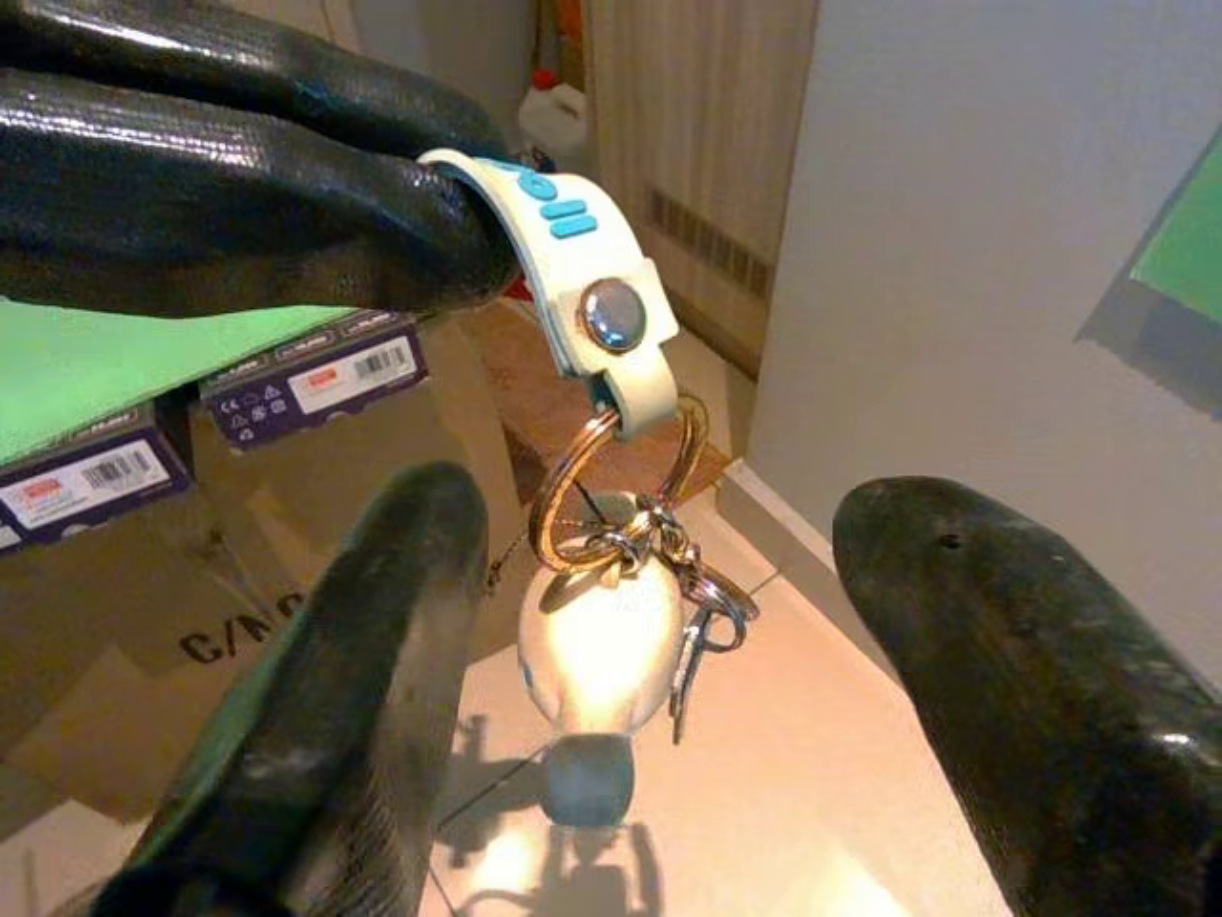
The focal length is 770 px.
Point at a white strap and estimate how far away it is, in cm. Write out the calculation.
Pixel: (573, 266)
Edges: (504, 162), (671, 414)
Span in the image = √((671 − 504)² + (414 − 162)²) = 302 px
Physical span ≈ 3.5 cm
Depth = focal length × physical span ÷ span in the image = 770 × 3.5 ÷ 302 = 8.9 cm
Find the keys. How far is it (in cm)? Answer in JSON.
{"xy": [621, 629], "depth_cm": 12.0}
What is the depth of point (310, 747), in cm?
5.6
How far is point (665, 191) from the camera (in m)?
1.018
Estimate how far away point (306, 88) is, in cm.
8.6
